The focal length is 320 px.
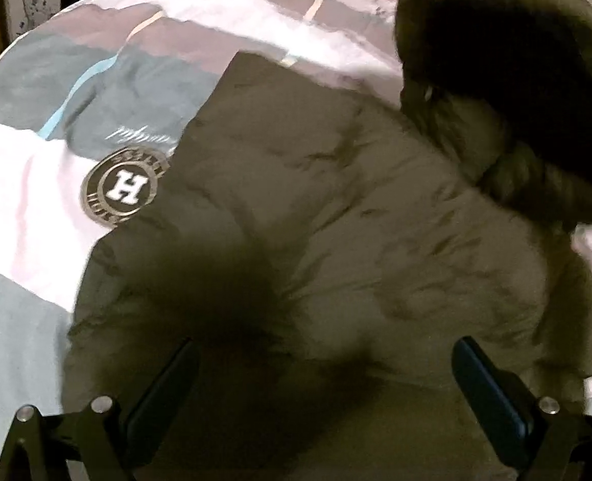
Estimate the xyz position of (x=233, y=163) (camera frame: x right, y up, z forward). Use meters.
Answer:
(-0.040, 0.048, 0.190)

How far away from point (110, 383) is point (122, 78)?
288 mm

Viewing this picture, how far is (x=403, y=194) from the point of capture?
0.723 ft

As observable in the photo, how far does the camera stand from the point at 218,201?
17.9cm

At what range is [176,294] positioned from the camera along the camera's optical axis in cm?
16.6

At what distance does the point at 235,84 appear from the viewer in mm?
221

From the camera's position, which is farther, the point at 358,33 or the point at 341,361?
the point at 358,33

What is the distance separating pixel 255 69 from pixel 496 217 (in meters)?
0.243

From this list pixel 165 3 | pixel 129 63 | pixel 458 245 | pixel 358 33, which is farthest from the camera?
pixel 358 33

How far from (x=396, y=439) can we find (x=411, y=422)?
1.9 centimetres

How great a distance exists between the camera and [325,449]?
0.159 meters

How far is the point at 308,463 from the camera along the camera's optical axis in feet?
0.495

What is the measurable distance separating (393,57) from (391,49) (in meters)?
0.036

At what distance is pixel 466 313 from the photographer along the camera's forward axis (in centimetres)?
21.4

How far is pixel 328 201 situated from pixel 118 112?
0.718 feet

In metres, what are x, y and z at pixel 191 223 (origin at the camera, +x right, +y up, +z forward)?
(-0.059, 0.010, 0.171)

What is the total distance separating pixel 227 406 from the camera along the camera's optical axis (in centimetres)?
15.4

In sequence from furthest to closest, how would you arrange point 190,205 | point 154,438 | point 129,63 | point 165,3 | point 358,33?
1. point 358,33
2. point 165,3
3. point 129,63
4. point 190,205
5. point 154,438

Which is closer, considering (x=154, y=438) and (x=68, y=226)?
(x=154, y=438)

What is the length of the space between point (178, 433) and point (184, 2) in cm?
53.8

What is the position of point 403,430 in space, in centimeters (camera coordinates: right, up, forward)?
(7.3, -13.3, 18.1)

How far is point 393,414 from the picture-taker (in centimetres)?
18.5

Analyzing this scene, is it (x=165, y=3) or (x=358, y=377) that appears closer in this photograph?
(x=358, y=377)
